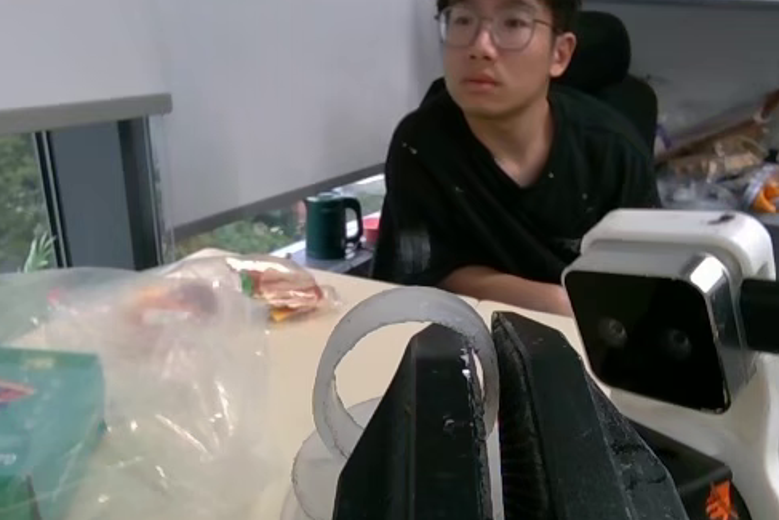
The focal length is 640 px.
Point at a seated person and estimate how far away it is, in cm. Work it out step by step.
Location: (520, 144)
Edge pixels: (426, 96), (643, 140)
Size in pixels = sqrt((643 - 426)^2 + (140 - 96)^2) = 221 px
True size: about 33.3 cm
Distance = focal length * true size / size in pixels = 640 * 33.3 / 221 = 96.4 cm
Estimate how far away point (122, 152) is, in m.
0.949
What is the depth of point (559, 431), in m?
0.069
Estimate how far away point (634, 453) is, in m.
0.069
